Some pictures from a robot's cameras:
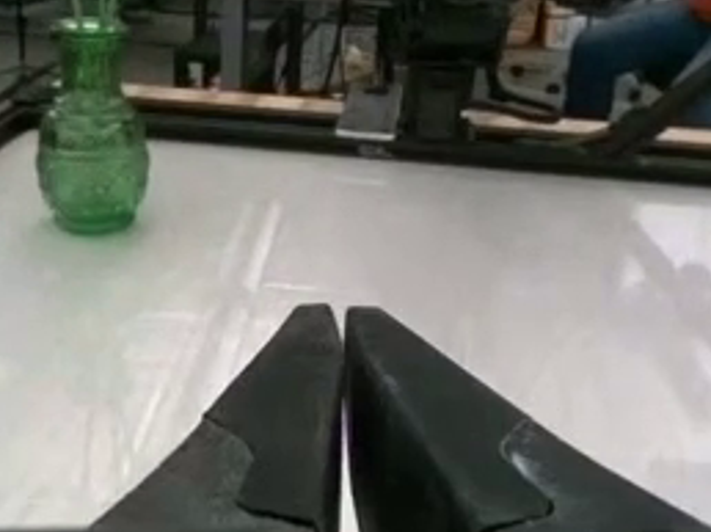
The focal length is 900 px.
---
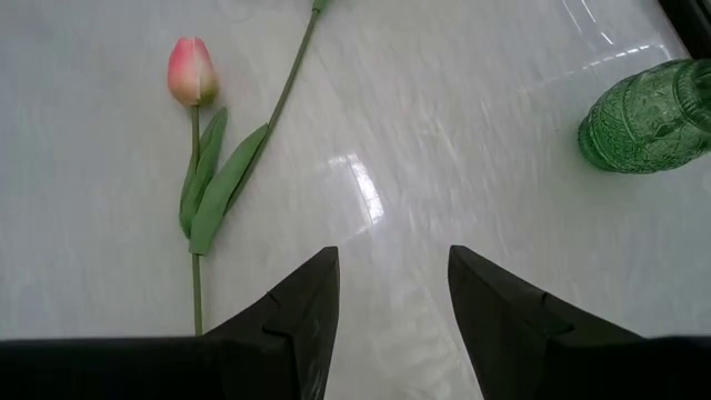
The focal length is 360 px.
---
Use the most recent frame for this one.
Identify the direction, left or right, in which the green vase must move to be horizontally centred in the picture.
Left
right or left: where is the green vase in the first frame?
Left
